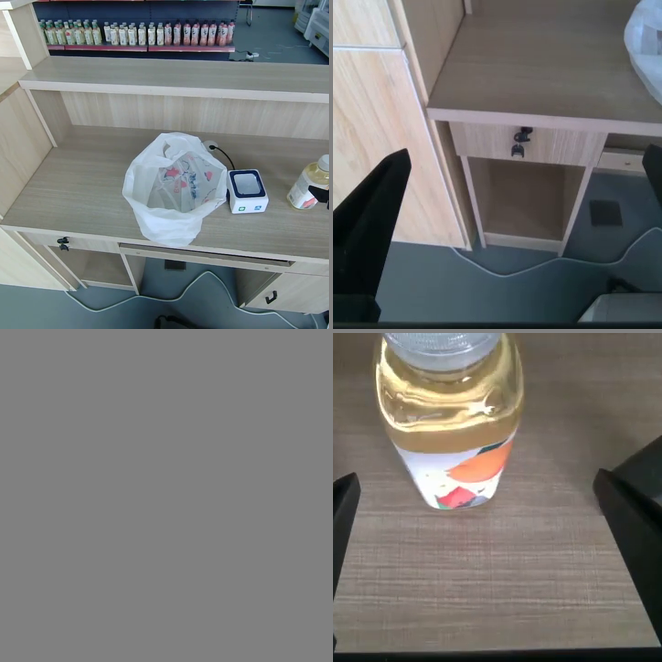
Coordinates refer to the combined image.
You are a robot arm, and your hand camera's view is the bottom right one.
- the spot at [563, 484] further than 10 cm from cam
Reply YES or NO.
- YES.
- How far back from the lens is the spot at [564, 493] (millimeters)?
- Estimated at 255 mm.
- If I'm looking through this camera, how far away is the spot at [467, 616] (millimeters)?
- That's 220 mm.
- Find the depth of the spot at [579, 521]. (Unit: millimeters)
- 249 mm from the camera.
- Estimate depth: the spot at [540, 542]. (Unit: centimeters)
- Depth: 24.1 cm.
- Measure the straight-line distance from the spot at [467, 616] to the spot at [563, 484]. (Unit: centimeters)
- They're about 13.1 cm apart.
